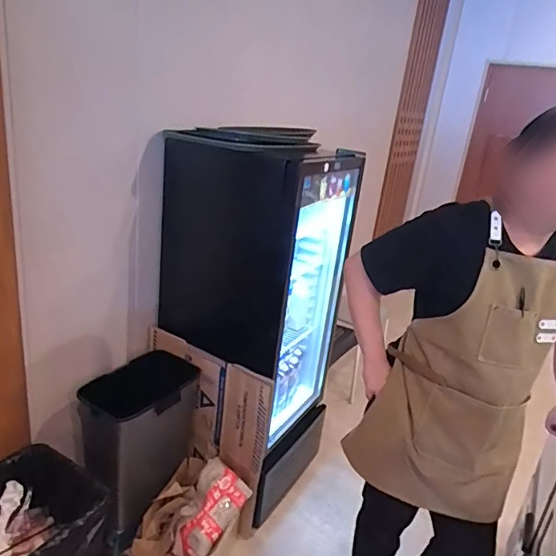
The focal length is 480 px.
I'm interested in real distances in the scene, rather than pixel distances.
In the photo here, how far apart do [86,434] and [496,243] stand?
1.225 meters

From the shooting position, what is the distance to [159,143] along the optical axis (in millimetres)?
1577

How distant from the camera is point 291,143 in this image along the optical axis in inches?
59.54

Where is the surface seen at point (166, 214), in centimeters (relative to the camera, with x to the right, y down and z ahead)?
(-39.1, -22.3, 166.3)

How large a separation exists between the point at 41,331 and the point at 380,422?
3.470 feet

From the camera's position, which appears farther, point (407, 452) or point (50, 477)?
point (50, 477)

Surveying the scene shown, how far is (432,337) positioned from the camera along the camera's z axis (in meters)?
1.119

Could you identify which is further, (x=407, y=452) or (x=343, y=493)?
(x=343, y=493)

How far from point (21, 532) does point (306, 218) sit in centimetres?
126.7

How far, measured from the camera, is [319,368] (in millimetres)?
2070

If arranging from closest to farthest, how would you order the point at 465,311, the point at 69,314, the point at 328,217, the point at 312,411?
the point at 465,311
the point at 69,314
the point at 328,217
the point at 312,411

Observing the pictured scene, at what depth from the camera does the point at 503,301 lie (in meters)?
1.026

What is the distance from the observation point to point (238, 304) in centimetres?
165.0

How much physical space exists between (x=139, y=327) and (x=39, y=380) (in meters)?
0.350

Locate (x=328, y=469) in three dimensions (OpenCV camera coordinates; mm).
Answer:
(231, 883, 2198)

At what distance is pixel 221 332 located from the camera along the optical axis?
1.690 m

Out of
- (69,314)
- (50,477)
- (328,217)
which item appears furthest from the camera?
(328,217)

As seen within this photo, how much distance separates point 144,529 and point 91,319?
693 millimetres

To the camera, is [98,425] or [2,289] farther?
[98,425]

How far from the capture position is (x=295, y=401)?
6.480 feet

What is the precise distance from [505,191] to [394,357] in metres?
0.460

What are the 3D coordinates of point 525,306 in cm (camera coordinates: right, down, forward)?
(53.3, 6.1, 102.6)

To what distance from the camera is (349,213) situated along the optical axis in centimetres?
185.5
